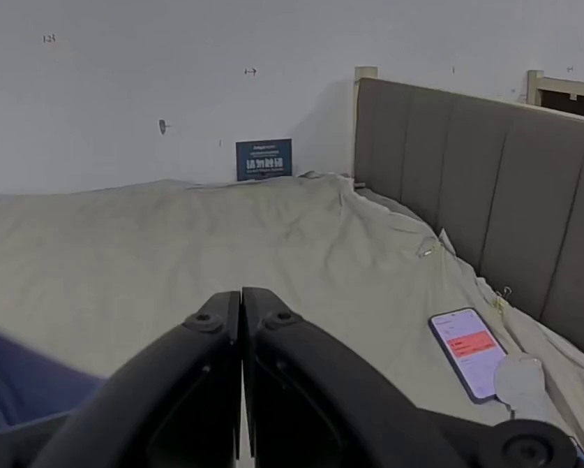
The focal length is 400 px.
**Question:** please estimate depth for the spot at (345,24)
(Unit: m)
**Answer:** 1.106 meters

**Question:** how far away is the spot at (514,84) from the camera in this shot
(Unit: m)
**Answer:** 1.366 meters

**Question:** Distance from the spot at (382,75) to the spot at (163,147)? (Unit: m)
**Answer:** 0.742 meters

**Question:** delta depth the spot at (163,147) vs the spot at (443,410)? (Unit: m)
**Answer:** 0.695 meters

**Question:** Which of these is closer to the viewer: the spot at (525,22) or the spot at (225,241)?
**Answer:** the spot at (225,241)

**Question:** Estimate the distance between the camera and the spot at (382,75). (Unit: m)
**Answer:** 1.207 meters

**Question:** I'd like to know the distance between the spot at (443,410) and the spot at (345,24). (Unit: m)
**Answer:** 1.086 meters

